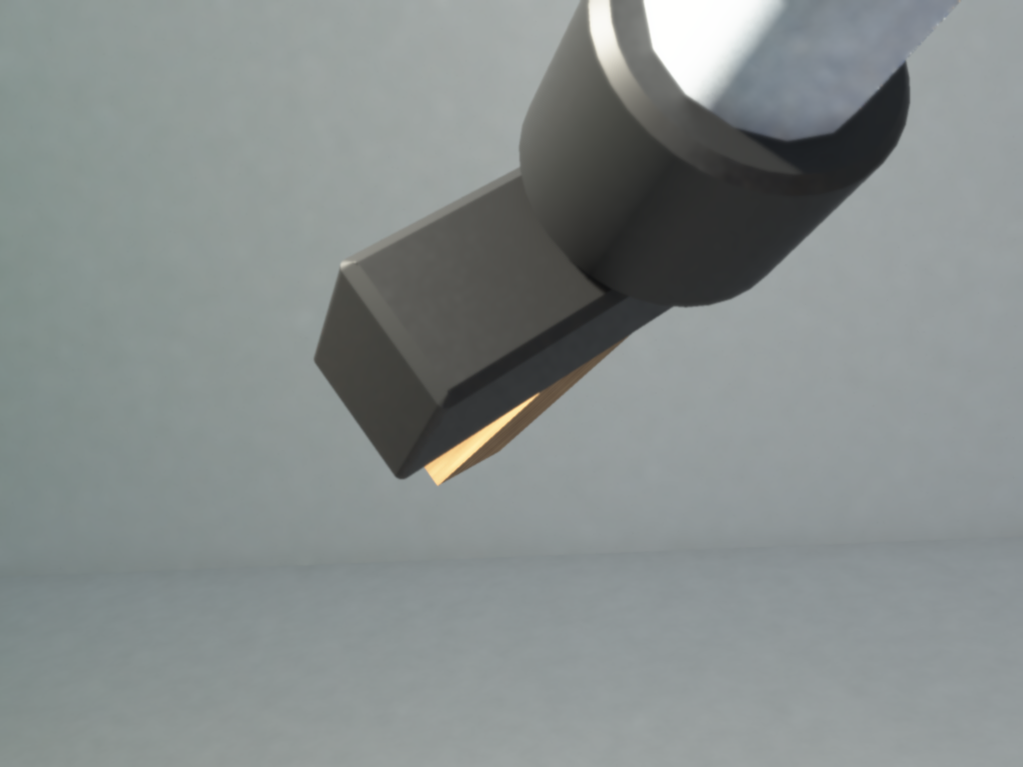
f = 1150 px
Tell me the distance between the camera and point x=402, y=211. (Unit: cm)

299

Please report the distance between the lens and point x=900, y=92. (Unit: cm)

23

need distance point x=835, y=454 to point x=727, y=150
(Unit: cm)

290

From where this photo was taken, how far away is point x=727, y=150, in cm?

21

Which of point x=604, y=717 and point x=835, y=454 is the camera farther from?

point x=835, y=454

Give the depth of point x=577, y=607 relative to the camera. (Unit: cm)

286

